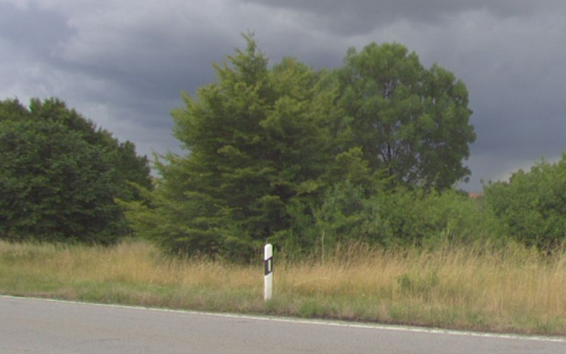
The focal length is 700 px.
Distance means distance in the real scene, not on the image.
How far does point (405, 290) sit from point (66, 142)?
28237 millimetres

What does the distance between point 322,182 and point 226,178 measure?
2.71m

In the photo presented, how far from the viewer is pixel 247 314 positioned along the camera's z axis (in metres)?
11.2

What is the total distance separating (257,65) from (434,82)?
26.3 feet

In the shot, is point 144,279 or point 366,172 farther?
point 366,172

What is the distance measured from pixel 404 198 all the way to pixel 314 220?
2876 mm

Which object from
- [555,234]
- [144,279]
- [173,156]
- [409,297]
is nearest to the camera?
[409,297]

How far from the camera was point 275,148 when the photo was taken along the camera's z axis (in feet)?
67.2

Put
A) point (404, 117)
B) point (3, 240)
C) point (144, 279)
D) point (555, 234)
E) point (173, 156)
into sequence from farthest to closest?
point (3, 240), point (404, 117), point (173, 156), point (555, 234), point (144, 279)

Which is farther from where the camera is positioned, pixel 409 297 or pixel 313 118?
pixel 313 118

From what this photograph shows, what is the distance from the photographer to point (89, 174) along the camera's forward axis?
36.0 m

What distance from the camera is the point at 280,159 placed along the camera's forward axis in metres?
21.5

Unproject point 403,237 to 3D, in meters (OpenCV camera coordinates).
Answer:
(3.48, 1.69, 20.01)

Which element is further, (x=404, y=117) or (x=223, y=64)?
(x=404, y=117)

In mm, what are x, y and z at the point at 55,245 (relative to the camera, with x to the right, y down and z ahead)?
(-10102, 3002, 33696)

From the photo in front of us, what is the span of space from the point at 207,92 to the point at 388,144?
8.98 meters

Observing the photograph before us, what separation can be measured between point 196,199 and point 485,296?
10659 mm

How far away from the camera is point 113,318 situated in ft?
36.5

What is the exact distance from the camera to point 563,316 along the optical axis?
1034 centimetres

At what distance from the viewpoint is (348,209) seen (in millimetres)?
20353

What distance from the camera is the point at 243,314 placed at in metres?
11.2

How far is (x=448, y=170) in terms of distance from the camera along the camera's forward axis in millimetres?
26489

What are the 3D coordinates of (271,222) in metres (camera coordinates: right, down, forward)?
(-0.31, 1.28, 20.52)
